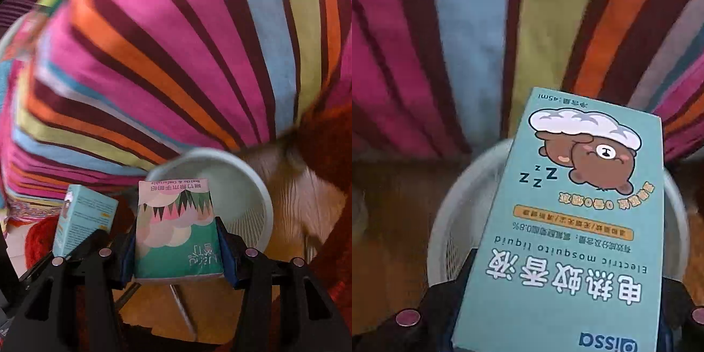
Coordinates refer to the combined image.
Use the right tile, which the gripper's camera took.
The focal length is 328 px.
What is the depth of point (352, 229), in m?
0.439
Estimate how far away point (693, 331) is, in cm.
7.0
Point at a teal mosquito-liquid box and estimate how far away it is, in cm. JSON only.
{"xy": [566, 236], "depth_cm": 7.8}
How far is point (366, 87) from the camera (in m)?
0.172
